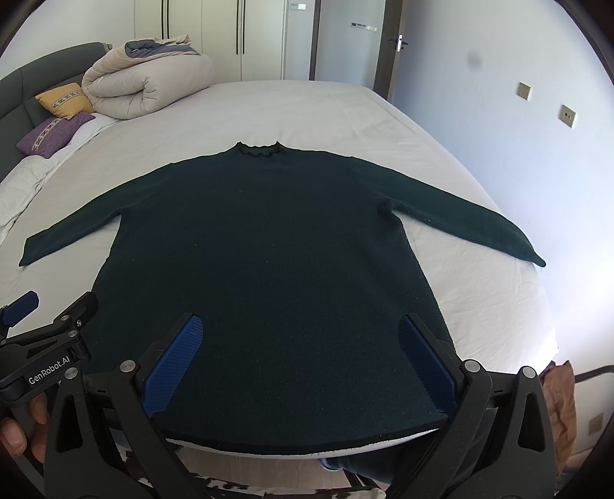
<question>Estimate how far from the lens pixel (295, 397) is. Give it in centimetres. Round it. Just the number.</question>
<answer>20</answer>
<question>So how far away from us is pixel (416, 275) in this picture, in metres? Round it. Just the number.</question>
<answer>0.31</answer>
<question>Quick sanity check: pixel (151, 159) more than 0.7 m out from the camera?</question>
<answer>No</answer>
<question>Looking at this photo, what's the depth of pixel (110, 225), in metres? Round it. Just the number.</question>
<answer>0.35</answer>
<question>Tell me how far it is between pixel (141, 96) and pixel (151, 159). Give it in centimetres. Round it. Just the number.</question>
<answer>80</answer>
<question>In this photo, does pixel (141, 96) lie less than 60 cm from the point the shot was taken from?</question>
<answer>No</answer>
